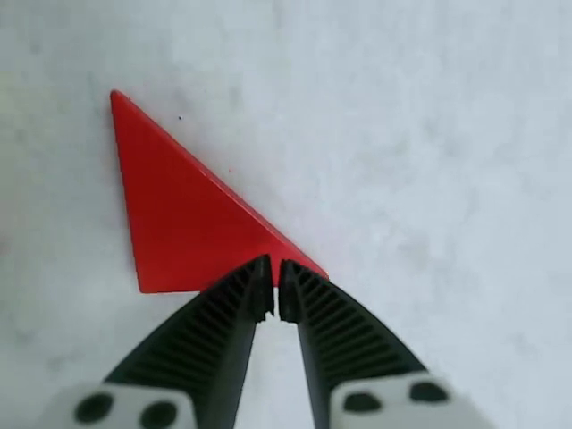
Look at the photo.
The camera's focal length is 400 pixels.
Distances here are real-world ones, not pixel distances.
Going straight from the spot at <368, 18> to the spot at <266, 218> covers 7cm.
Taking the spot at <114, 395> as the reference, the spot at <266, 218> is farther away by 7cm.
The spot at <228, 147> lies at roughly 14cm from the camera.
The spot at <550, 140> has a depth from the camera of 14cm.
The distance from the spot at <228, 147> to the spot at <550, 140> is 11cm.
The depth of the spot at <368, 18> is 13cm.
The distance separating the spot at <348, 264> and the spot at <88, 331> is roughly 10cm.
